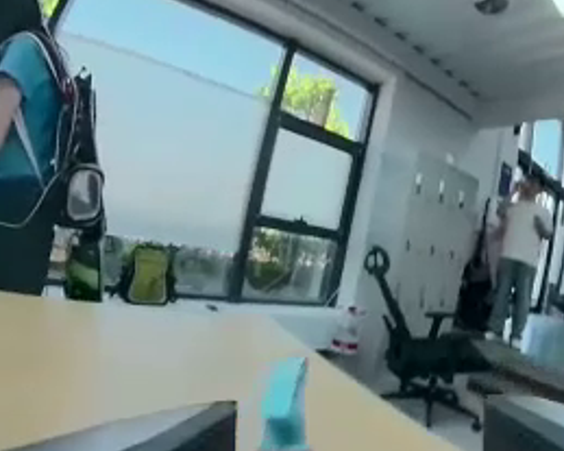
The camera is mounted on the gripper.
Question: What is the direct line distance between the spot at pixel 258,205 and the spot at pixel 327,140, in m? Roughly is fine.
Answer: 0.89

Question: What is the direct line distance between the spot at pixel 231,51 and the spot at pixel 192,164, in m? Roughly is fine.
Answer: 0.99

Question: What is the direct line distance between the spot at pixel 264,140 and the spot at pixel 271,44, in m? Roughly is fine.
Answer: 0.86

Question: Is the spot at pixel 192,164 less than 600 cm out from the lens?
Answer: Yes.

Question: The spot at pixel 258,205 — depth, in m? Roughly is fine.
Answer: 2.78

